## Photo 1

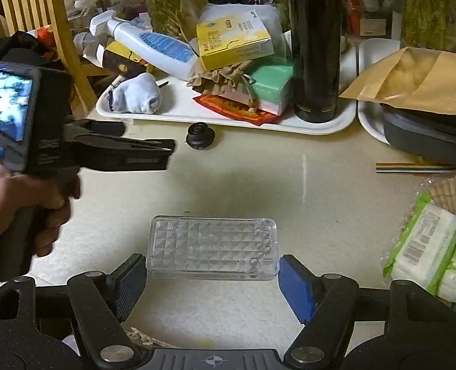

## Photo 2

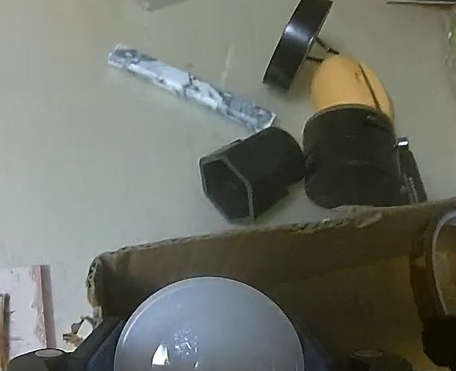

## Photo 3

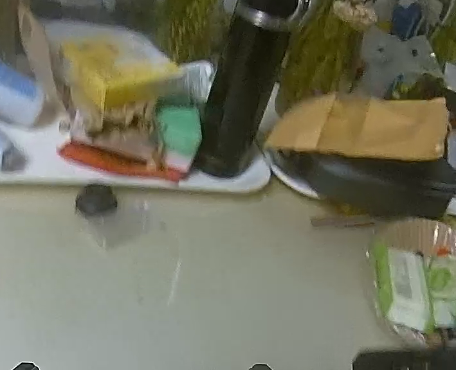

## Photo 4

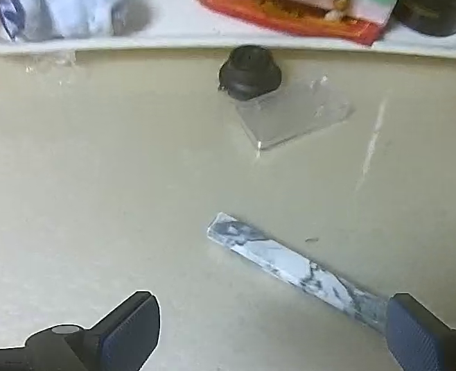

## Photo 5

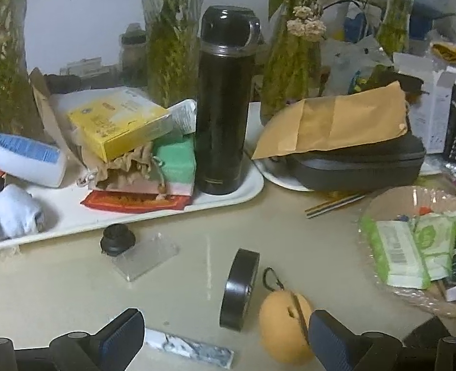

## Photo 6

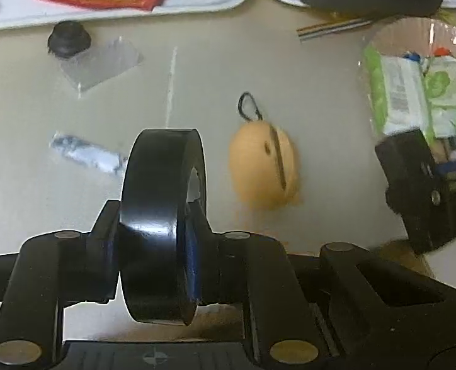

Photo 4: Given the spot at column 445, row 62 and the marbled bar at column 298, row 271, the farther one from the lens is the spot at column 445, row 62.
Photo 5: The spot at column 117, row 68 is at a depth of 34.5 in.
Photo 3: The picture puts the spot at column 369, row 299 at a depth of 18.5 in.
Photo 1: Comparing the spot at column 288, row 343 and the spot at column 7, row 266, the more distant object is the spot at column 288, row 343.
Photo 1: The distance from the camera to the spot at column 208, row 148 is 17.3 in.
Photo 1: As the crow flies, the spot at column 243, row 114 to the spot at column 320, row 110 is 4.3 in.
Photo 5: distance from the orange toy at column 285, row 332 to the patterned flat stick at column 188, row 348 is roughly 3.3 in
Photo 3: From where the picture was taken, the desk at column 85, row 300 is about 14.4 in away.
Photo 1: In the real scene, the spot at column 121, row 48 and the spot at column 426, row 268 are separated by 22.4 in, point to point.
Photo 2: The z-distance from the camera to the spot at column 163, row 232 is 10.8 in.
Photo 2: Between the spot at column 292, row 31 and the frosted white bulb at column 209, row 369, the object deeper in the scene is the spot at column 292, row 31.
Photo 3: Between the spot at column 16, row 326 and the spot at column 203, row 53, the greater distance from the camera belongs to the spot at column 203, row 53.
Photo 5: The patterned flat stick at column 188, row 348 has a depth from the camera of 11.2 in.
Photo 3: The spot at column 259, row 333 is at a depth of 15.5 in.
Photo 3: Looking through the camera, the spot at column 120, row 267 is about 15.9 in away.
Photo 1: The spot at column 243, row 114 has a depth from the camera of 17.8 in.
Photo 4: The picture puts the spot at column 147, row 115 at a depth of 12.7 in.
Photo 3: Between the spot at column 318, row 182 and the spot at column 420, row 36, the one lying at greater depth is the spot at column 420, row 36.
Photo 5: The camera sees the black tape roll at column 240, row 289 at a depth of 10.9 in.
